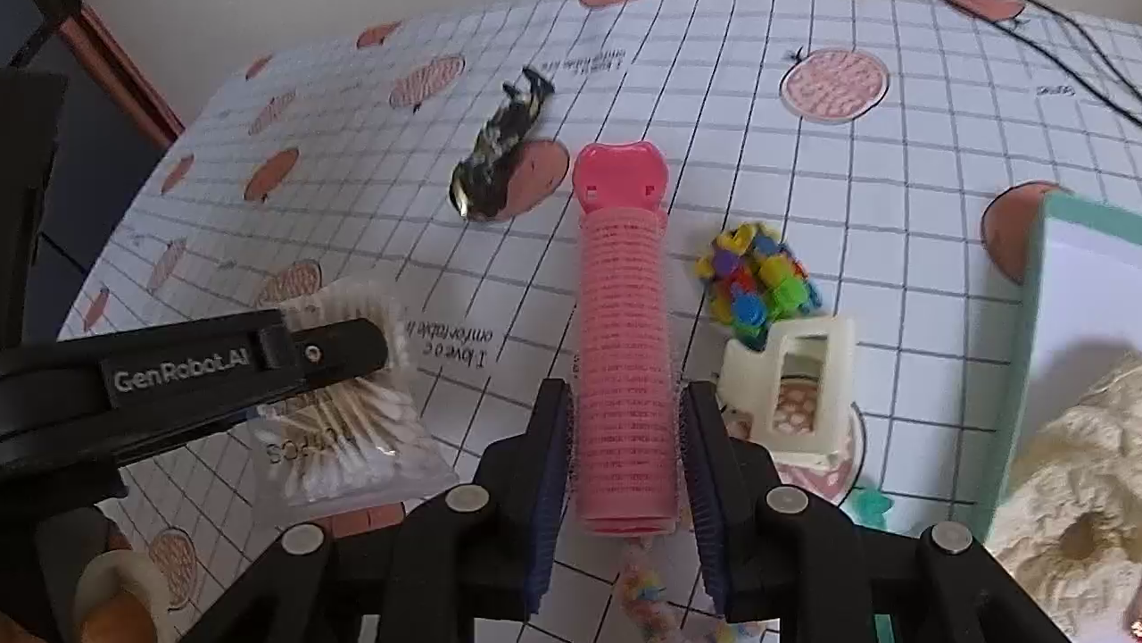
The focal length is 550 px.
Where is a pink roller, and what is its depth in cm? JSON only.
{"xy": [626, 449], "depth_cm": 11.0}
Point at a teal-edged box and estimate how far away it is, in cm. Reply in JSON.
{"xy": [1078, 300], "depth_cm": 17.8}
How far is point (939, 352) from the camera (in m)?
0.19
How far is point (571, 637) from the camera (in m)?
0.17
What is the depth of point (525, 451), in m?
0.09
